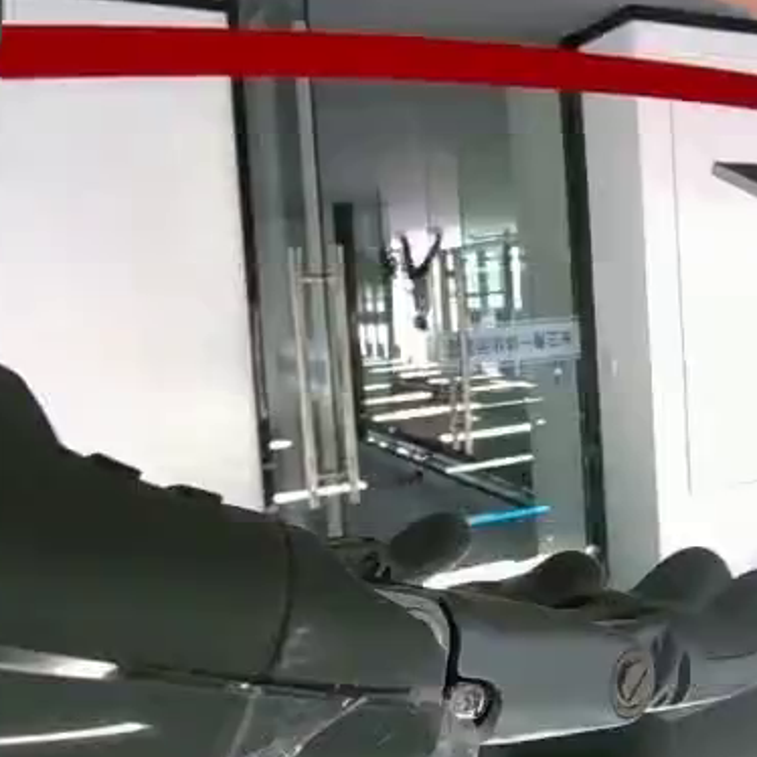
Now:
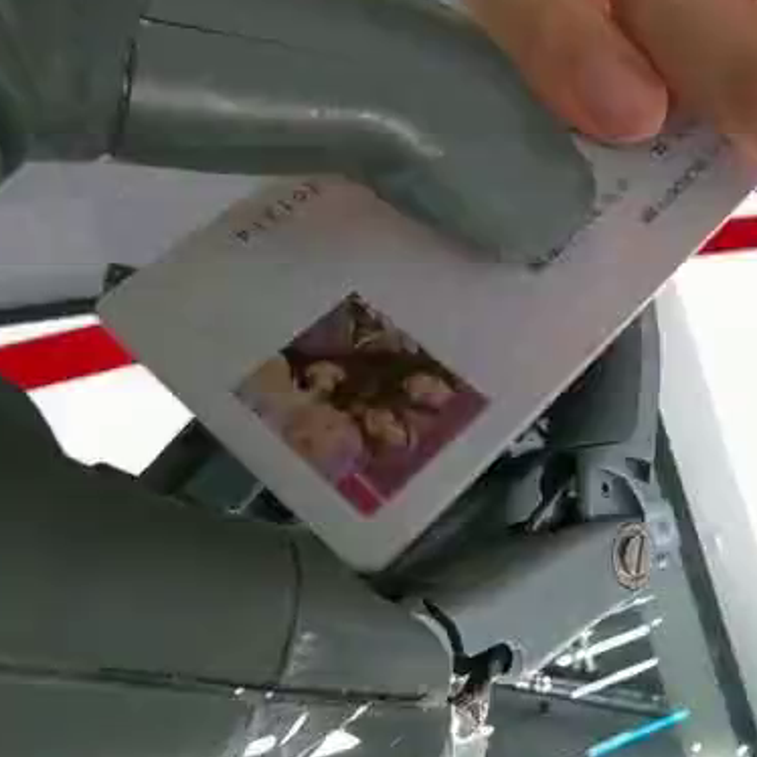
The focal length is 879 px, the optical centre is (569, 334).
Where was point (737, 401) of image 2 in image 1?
[666, 239]
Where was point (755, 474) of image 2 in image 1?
[665, 311]
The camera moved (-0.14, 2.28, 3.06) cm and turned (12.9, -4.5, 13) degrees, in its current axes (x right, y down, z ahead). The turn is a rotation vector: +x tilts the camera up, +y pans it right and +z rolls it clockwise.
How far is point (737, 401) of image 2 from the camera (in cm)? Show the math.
Match in image 1: (666, 239)
Lens distortion: small
With the camera's turn undone = (666, 239) rotated by (-12.9, 4.5, -13) degrees = (734, 409)
Shift in y = 409 − 401 = 8 px, too small to triangulate
Depth ≈ 302.0 cm
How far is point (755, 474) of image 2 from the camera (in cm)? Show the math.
Match in image 1: (665, 311)
Lens distortion: small
With the camera's turn undone = (665, 311) rotated by (-12.9, 4.5, -13) degrees = (752, 481)
Shift in y = 481 − 474 = 7 px, too small to triangulate
Depth ≈ 294.3 cm
